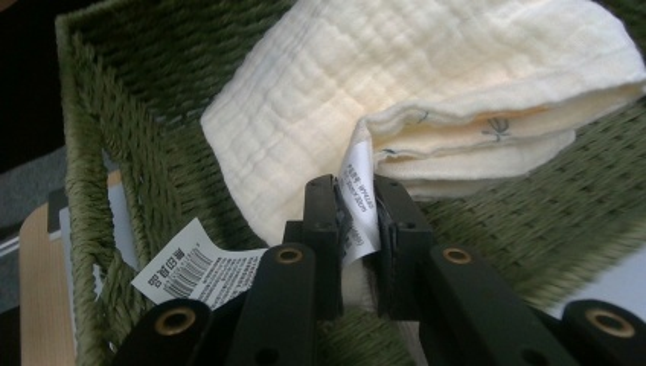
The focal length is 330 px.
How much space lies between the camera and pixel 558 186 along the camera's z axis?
0.749 ft

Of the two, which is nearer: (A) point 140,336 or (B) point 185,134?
(A) point 140,336

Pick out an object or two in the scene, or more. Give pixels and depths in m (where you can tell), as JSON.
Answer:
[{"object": "white care label", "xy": [355, 202], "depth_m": 0.090}, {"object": "barcode tag", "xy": [194, 269]}]

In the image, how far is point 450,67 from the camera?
0.12 meters

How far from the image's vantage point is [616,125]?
0.25 metres

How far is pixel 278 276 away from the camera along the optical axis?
0.07 meters

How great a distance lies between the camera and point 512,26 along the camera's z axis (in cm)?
10.2

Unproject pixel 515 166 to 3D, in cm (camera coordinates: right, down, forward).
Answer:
(6.8, -0.6, 11.5)

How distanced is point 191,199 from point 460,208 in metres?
0.20

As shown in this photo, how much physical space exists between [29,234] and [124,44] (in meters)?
0.19

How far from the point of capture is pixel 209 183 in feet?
0.84

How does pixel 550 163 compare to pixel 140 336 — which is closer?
pixel 140 336

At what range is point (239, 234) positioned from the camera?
233mm

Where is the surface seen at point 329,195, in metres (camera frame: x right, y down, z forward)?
(0.002, 0.003, 0.095)

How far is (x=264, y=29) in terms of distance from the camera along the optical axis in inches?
10.40

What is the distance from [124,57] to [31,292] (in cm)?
19.0

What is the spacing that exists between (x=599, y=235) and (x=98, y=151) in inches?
10.99

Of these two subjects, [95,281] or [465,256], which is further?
[95,281]
